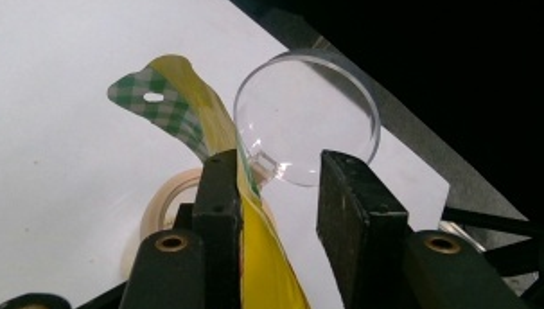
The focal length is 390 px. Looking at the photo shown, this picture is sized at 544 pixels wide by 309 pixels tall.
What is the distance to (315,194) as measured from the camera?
1.247ft

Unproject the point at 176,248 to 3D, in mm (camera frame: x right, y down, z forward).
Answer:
(-17, 17, 69)

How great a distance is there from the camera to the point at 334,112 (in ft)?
0.67

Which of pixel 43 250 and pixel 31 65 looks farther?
pixel 31 65

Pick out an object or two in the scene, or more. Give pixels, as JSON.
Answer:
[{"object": "clear dish", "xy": [306, 115]}]

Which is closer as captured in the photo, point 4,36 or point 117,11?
point 4,36

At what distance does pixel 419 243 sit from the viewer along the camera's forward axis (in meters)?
0.07

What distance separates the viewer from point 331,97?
0.20 meters

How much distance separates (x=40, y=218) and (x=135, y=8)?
22.9 cm

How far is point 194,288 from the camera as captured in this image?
2.32 inches

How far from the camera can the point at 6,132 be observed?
0.27 m

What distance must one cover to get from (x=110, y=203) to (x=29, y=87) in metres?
0.12

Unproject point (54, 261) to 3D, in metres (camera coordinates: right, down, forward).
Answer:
(-0.148, 0.073, 0.250)

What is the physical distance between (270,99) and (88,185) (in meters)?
0.17

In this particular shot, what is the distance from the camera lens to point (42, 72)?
1.013 ft

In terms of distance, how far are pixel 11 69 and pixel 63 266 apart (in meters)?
0.17

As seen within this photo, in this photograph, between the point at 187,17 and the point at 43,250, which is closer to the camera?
the point at 43,250

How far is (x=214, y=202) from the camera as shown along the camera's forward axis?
0.265 feet
